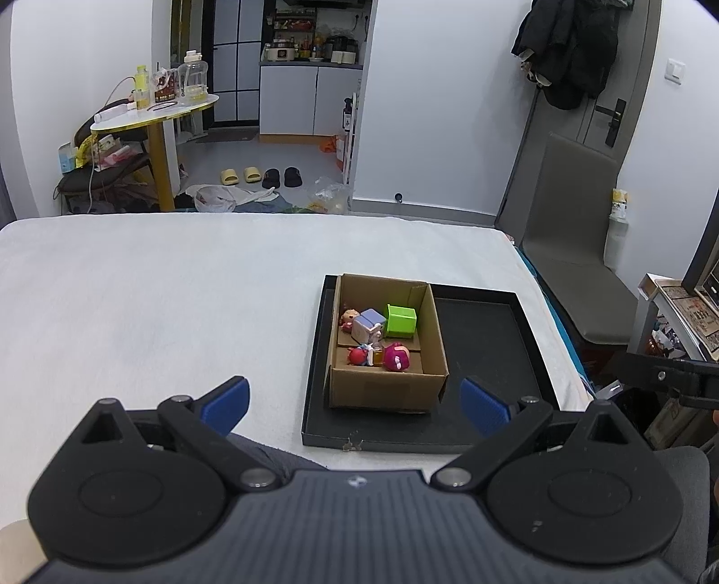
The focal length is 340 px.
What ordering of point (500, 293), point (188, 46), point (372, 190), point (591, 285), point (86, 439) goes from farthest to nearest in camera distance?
point (188, 46), point (372, 190), point (591, 285), point (500, 293), point (86, 439)

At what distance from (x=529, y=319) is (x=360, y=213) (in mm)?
1372

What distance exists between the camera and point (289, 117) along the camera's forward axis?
98.56 inches

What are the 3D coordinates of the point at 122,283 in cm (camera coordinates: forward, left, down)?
(61.4, 51.7, -3.8)

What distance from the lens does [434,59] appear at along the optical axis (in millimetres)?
1283

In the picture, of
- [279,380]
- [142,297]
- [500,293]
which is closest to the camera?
[279,380]

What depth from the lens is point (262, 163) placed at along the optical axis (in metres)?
2.26

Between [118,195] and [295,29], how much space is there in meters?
2.23

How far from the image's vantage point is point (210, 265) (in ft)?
2.25

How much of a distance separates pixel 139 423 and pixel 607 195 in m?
1.32

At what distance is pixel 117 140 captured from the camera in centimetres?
124.7

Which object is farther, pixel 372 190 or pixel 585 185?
pixel 372 190

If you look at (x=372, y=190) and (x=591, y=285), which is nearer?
(x=591, y=285)

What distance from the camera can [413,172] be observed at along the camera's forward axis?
1.73 m

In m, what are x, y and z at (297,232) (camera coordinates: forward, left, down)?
(0.810, 0.143, -0.168)

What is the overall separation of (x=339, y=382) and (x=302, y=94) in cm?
268.6

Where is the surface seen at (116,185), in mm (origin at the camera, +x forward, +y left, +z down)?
(1303, 1202, -582)

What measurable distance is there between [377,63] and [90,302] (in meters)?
1.52

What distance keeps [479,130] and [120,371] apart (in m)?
1.83

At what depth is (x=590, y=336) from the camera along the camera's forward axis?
67.5 centimetres

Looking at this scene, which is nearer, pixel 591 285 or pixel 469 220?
pixel 591 285

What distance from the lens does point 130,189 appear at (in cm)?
141.4

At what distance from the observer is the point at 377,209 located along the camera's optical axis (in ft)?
6.13
